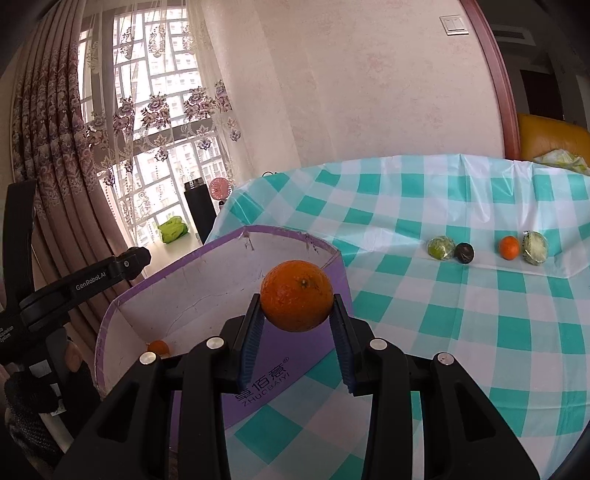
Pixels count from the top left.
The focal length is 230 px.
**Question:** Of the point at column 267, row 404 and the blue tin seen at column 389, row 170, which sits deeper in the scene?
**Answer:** Can't see any blue tin.

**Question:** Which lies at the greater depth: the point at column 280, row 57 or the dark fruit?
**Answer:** The point at column 280, row 57.

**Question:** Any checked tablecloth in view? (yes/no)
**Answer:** Yes.

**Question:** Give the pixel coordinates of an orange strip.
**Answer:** Not found.

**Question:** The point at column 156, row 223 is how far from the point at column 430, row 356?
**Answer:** 134.5 centimeters.

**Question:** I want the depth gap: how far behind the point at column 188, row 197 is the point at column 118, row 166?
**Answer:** 16.7 centimeters.

